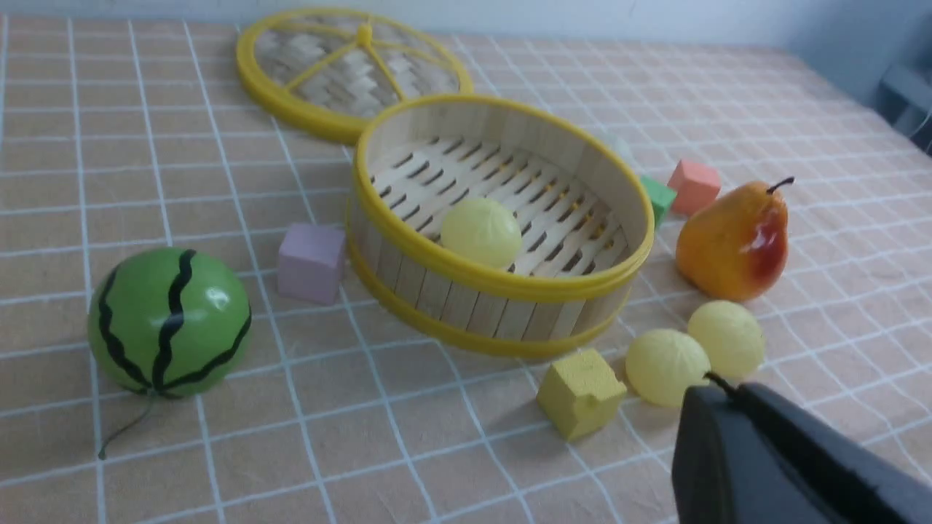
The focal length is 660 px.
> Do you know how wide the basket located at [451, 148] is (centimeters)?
The estimated width of the basket located at [451, 148] is 19.8 centimetres.
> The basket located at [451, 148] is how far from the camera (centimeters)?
In this image, the depth of the basket located at [451, 148] is roughly 55.4 centimetres.
